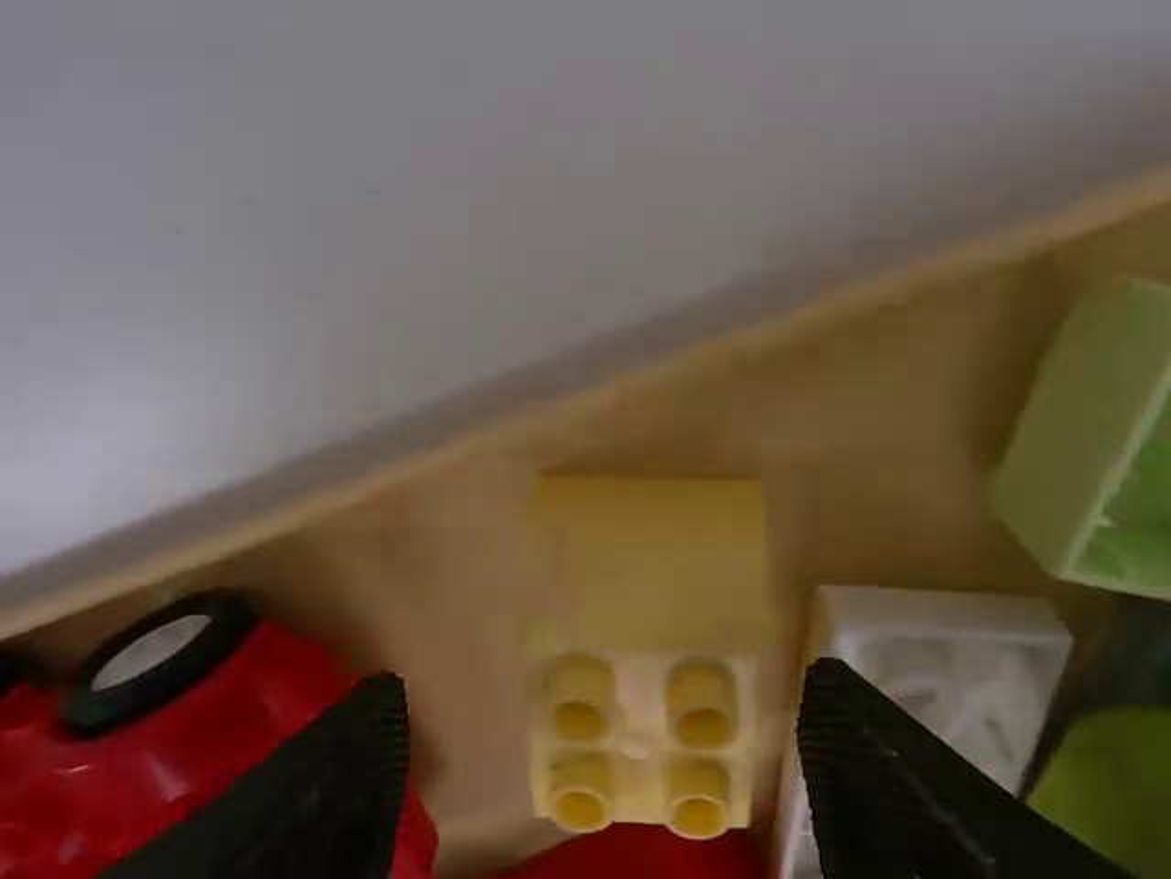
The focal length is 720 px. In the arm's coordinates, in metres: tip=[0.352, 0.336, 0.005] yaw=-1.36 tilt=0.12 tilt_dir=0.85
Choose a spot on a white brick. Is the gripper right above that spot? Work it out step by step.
White brick: pixel (943, 680)
Where the gripper would land: (607, 683)
Offset right in the picture ≈ 0.049 m
Offset up in the picture ≈ -0.004 m
Picture right, in the arm's axes = (cos(yaw), sin(yaw)) = (cos(-1.36), sin(-1.36)) = (0.209, -0.978)
Picture up, in the arm's axes = (-sin(yaw), cos(yaw)) = (0.978, 0.209)
Move = offset right × picture right + offset up × picture up = 0.049 × (0.209, -0.978) + (-0.004) × (0.978, 0.209) = (0.006, -0.049) m
New position = tip + move = (0.352, 0.336) + (0.006, -0.049) = (0.358, 0.287) m
Distance to move = √(0.006² + (-0.049)²) = 0.049 m
Lined up (within 0.02 m)? 0.049 ≥ 0.02, so no
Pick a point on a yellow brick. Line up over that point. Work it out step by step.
Yellow brick: pixel (650, 570)
Where the gripper would land: (607, 683)
Offset right in the picture ≈ 0.005 m
Offset up in the picture ≈ 0.014 m
Picture right, in the arm's axes = (cos(yaw), sin(yaw)) = (cos(-1.36), sin(-1.36)) = (0.209, -0.978)
Picture up, in the arm's axes = (-sin(yaw), cos(yaw)) = (0.978, 0.209)
Move = offset right × picture right + offset up × picture up = 0.005 × (0.209, -0.978) + 0.014 × (0.978, 0.209) = (0.015, -0.002) m
New position = tip + move = (0.352, 0.336) + (0.015, -0.002) = (0.367, 0.334) m
Distance to move = √(0.015² + (-0.002)²) = 0.015 m
Lined up before the move (within 0.02 m)? 0.015 < 0.02, so yes
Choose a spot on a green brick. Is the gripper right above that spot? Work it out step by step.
Green brick: pixel (1098, 431)
Where the gripper would land: (607, 683)
Offset right in the picture ≈ 0.056 m
Offset up in the picture ≈ 0.038 m
Picture right, in the arm's axes = (cos(yaw), sin(yaw)) = (cos(-1.36), sin(-1.36)) = (0.209, -0.978)
Picture up, in the arm's axes = (-sin(yaw), cos(yaw)) = (0.978, 0.209)
Move = offset right × picture right + offset up × picture up = 0.056 × (0.209, -0.978) + 0.038 × (0.978, 0.209) = (0.049, -0.047) m
New position = tip + move = (0.352, 0.336) + (0.049, -0.047) = (0.401, 0.289) m
Distance to move = √(0.049² + (-0.047)²) = 0.068 m
Lined up (within 0.02 m)? 0.068 ≥ 0.02, so no
